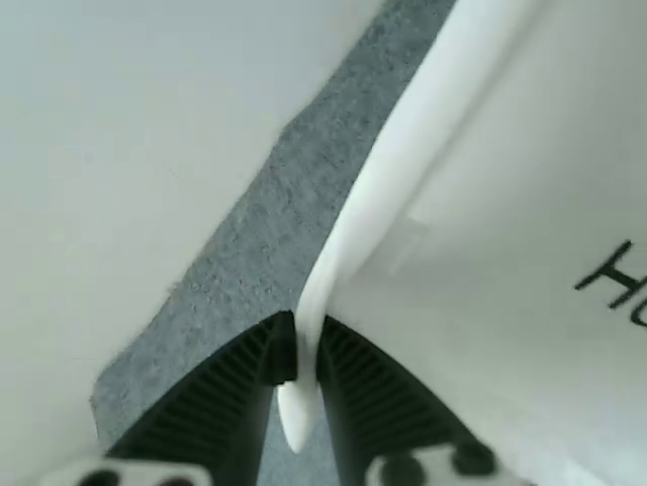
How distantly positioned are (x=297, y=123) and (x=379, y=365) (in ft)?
0.851

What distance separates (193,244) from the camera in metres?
0.401

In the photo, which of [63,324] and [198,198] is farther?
[63,324]

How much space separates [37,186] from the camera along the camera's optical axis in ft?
1.023

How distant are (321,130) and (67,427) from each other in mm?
463

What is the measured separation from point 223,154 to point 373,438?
297mm

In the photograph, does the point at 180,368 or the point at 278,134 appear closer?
the point at 278,134

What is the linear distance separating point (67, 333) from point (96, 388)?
104mm

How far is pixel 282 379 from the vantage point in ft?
0.399

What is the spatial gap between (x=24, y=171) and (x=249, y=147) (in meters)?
0.150

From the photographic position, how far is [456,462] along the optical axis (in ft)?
0.246

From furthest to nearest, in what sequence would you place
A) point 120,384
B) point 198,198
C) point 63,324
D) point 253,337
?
point 120,384
point 63,324
point 198,198
point 253,337

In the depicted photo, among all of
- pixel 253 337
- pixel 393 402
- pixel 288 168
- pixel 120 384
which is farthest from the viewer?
pixel 120 384

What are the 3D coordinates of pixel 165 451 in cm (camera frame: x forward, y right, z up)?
(8.1, -2.8, -3.7)

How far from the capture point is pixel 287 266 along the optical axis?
31.9 centimetres

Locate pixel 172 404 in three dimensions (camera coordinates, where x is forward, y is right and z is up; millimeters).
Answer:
(93, -30, -33)

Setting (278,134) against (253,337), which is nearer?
(253,337)

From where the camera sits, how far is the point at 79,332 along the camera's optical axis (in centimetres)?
43.2

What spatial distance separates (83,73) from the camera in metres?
0.271

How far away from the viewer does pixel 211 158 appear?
0.350 m

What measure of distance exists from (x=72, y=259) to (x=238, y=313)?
0.143 metres

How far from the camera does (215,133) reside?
0.338 m

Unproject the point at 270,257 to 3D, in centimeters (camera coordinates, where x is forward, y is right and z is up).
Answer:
(33.4, -3.8, -1.0)
